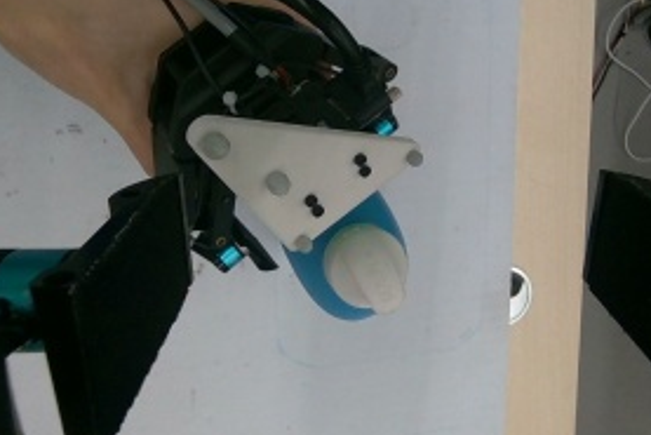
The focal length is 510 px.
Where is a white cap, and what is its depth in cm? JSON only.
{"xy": [365, 264], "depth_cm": 20.0}
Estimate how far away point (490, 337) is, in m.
0.45
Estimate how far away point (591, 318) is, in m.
1.29
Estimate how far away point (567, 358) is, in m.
0.50
